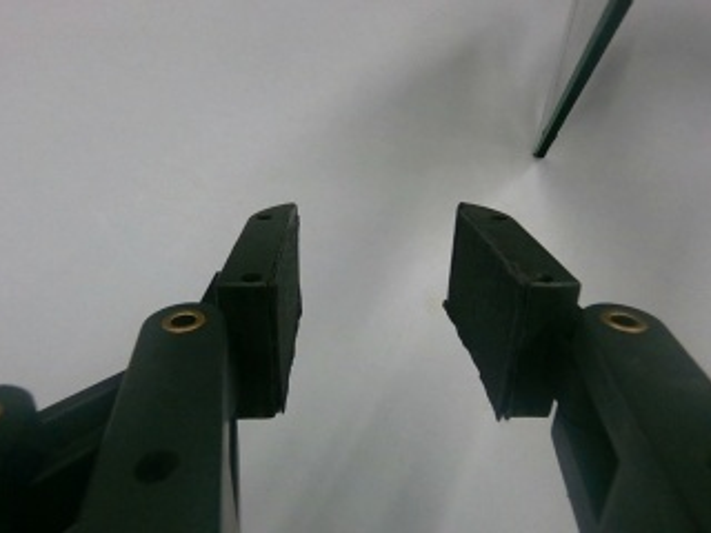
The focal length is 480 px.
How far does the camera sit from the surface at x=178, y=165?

21 cm.

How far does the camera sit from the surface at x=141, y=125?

23 cm.

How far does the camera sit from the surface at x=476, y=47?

30 cm.

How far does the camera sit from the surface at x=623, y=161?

24 cm.

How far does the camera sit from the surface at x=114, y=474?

5 cm.

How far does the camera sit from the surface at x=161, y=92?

25 cm.

